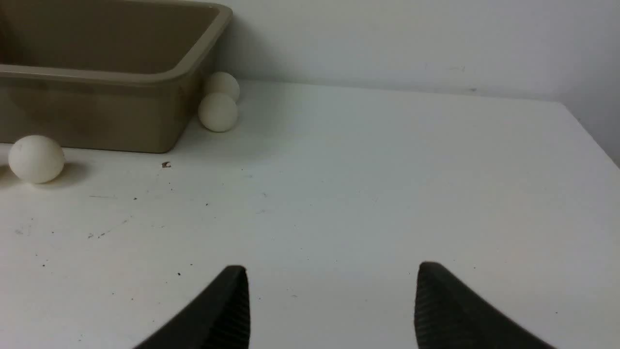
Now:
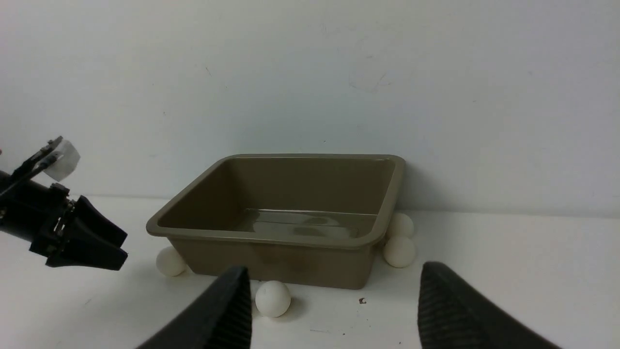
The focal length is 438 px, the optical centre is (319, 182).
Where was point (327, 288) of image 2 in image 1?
[122, 152]
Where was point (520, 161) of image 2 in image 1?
[359, 24]
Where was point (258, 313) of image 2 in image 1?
[15, 178]
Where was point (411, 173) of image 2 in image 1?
[240, 31]
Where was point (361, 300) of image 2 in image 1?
[165, 164]
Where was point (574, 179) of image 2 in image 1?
[409, 50]
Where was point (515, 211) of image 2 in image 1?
[350, 85]
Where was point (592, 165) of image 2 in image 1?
[427, 34]
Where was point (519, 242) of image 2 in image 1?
[351, 111]
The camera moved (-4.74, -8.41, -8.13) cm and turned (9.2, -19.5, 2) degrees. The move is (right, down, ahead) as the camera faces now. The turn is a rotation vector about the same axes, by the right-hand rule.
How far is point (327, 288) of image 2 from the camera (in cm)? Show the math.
Same point in image 1: (122, 152)
Lens distortion: small
Without the rotation = (122, 152) rotated by (-9.2, 19.5, -2) degrees = (283, 227)
Parallax in y = 227 - 288 = -61 px
Pixels from centre = 227 - 182 = 45 px
Depth = (focal length · move down - pixels from centre · move ahead) / parallax = (438 · (-8.41) - 45 · (-8.13)) / (-61) = (-3683.58 - (-365.85)) / (-61) = -3317.73 / (-61) = 54.4 cm
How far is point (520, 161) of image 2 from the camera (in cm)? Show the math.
Same point in image 1: (359, 24)
Lens distortion: small
Without the rotation = (359, 24) rotated by (-9.2, 19.5, -2) degrees = (510, 86)
Parallax in y = 86 - 161 = -75 px
Pixels from centre = 86 - 182 = -96 px
Depth = (focal length · move down - pixels from centre · move ahead) / parallax = (438 · (-8.41) - (-96) · (-8.13)) / (-75) = (-3683.58 - 780.48) / (-75) = -4464.06 / (-75) = 59.5 cm
